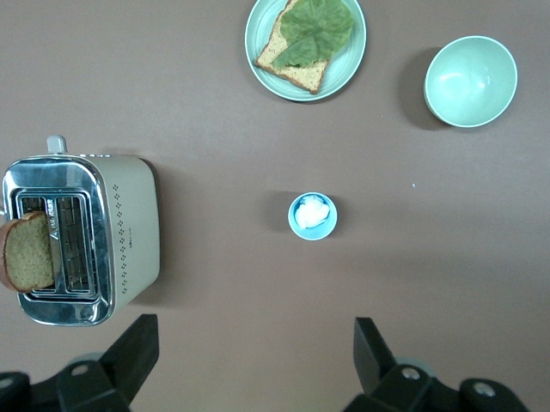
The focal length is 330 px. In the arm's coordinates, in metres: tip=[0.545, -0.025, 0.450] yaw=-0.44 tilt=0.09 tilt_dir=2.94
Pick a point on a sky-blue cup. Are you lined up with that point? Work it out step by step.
Sky-blue cup: at (320, 232)
Where the gripper would land: (292, 220)
Error right in the picture ≈ 0.046 m
Error up in the picture ≈ -0.018 m
Picture right, in the arm's axes = (cos(yaw), sin(yaw)) = (cos(-0.44), sin(-0.44)) = (0.905, -0.426)
Picture up, in the arm's axes = (-sin(yaw), cos(yaw)) = (0.426, 0.905)
Move = error right · picture right + error up · picture up = 0.046 · (0.905, -0.426) + (-0.018) · (0.426, 0.905) = (0.034, -0.036) m
Target = tip + move = (0.545, -0.025) + (0.034, -0.036) = (0.579, -0.061) m
Distance to move = √(0.034² + (-0.036)²) = 0.050 m
Lined up (within 0.02 m)? 0.050 ≥ 0.02, so no
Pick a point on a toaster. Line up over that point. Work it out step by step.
Toaster: at (96, 197)
Where the gripper would land: (292, 220)
Error right in the picture ≈ -0.264 m
Error up in the picture ≈ 0.053 m
Picture right, in the arm's axes = (cos(yaw), sin(yaw)) = (cos(-0.44), sin(-0.44)) = (0.905, -0.426)
Picture up, in the arm's axes = (-sin(yaw), cos(yaw)) = (0.426, 0.905)
Move = error right · picture right + error up · picture up = -0.264 · (0.905, -0.426) + 0.053 · (0.426, 0.905) = (-0.216, 0.160) m
Target = tip + move = (0.545, -0.025) + (-0.216, 0.160) = (0.329, 0.135) m
Distance to move = √((-0.216)² + 0.160²) = 0.269 m
Lined up to begin with (within 0.02 m)? 0.269 ≥ 0.02, so no
